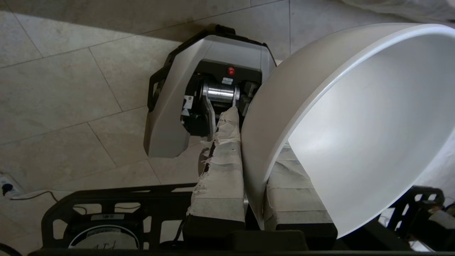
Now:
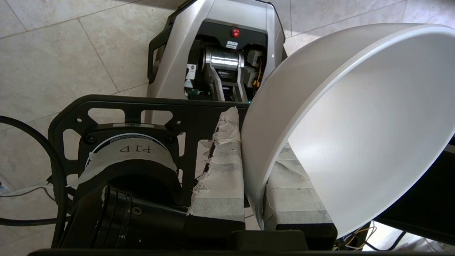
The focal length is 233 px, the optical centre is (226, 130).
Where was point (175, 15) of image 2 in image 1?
[175, 55]
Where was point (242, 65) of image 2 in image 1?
[238, 97]
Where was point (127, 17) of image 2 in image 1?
[133, 47]
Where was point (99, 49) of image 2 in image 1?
[106, 74]
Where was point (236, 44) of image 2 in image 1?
[231, 80]
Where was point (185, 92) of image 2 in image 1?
[182, 120]
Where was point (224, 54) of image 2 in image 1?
[220, 87]
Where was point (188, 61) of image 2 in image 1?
[186, 93]
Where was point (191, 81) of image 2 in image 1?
[188, 110]
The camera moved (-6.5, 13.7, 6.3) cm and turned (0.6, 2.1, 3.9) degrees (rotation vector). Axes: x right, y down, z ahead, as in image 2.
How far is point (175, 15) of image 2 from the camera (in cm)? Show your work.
Match in image 1: (175, 55)
Lens distortion: small
Corrected for the turn = (175, 55) rotated by (-0.6, -2.1, -3.9) degrees = (161, 61)
Shift in y = 61 - 15 = 46 px
Pixels from centre = 61 - 130 = -69 px
Depth = (focal length * move down - pixels from centre * move ahead) / shift = (233 * 13.7 - (-69) * 6.3) / 46 = (3192.1 - (-434.7)) / 46 = 3626.8 / 46 = 78.8 cm
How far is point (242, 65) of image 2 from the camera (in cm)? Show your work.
Match in image 1: (238, 97)
Lens distortion: small
Corrected for the turn = (238, 97) rotated by (-0.6, -2.1, -3.9) degrees = (227, 99)
Shift in y = 99 - 65 = 34 px
Pixels from centre = 99 - 130 = -31 px
Depth = (focal length * move down - pixels from centre * move ahead) / shift = (233 * 13.7 - (-31) * 6.3) / 34 = (3192.1 - (-195.3)) / 34 = 3387.4 / 34 = 99.6 cm
